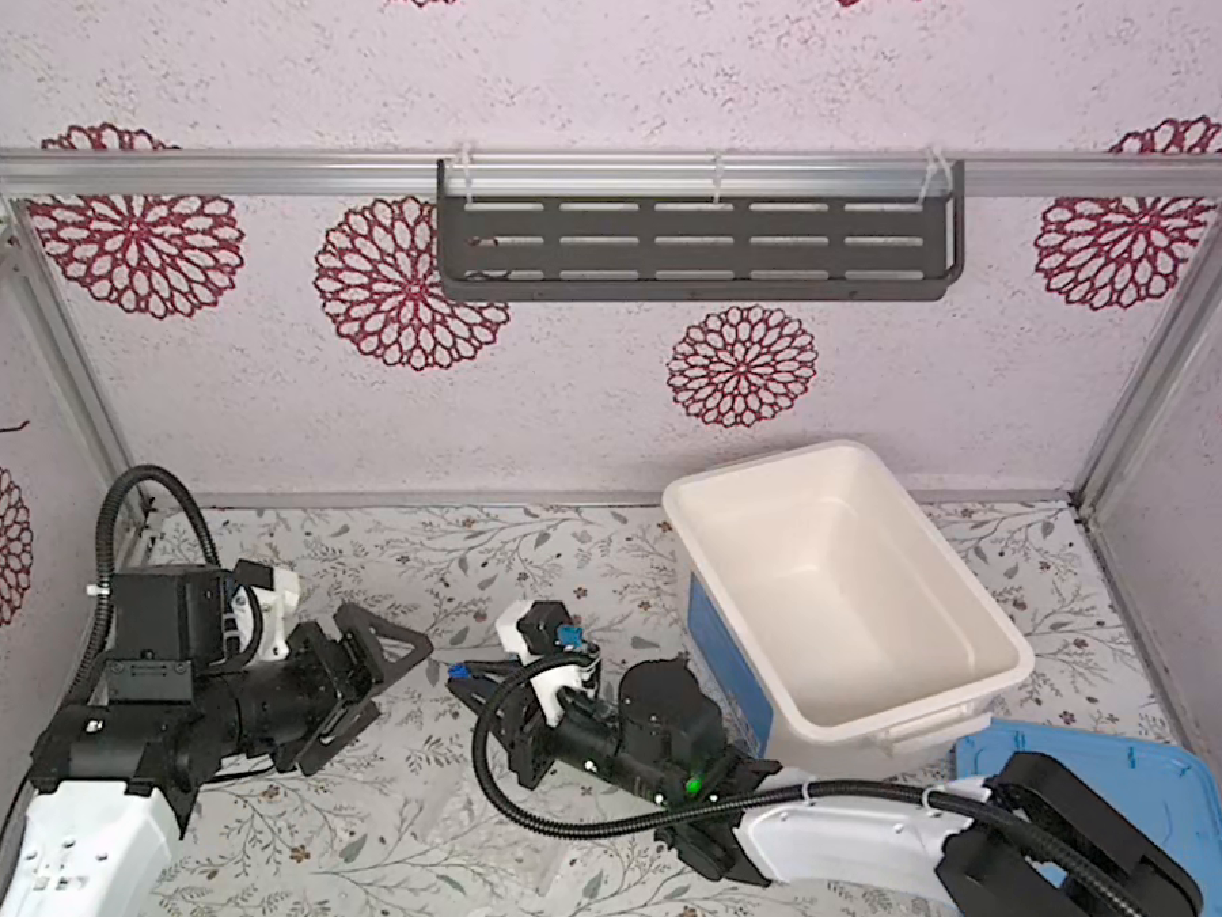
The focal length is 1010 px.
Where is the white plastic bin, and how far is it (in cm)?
(846, 633), 111.7 cm
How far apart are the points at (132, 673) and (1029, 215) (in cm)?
92.6
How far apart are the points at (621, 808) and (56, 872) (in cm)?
58.5
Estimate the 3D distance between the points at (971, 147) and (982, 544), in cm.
45.3
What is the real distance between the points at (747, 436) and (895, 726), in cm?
49.2
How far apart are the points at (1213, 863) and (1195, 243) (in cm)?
61.3
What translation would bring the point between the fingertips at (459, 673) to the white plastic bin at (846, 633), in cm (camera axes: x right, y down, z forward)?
39.5, -2.1, 29.5
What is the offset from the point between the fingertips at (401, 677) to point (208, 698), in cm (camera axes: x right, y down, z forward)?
-9.5, 0.2, -14.7
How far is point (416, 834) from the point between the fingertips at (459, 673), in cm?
22.1
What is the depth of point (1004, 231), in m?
1.023
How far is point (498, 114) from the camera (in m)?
0.922
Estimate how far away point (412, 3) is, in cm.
84.9
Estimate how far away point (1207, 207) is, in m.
1.002
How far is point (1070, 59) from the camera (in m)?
0.891
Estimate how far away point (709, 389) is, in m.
1.179
